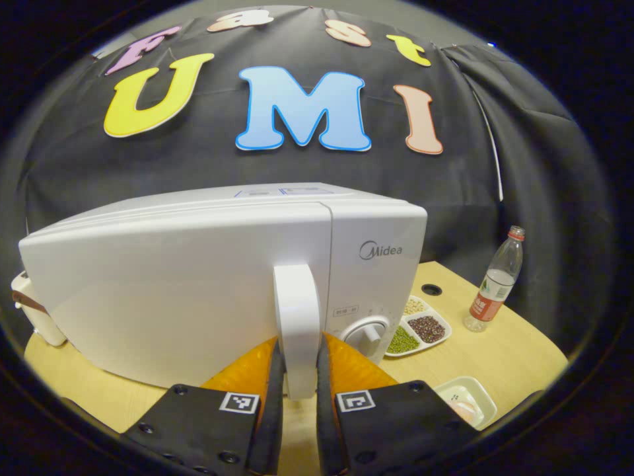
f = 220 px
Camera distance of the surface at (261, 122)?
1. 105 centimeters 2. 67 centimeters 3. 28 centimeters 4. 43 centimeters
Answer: 4
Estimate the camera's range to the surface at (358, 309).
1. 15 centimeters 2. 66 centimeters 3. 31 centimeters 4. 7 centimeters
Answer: 1
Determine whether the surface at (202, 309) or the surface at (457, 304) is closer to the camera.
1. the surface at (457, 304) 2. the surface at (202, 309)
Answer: 2
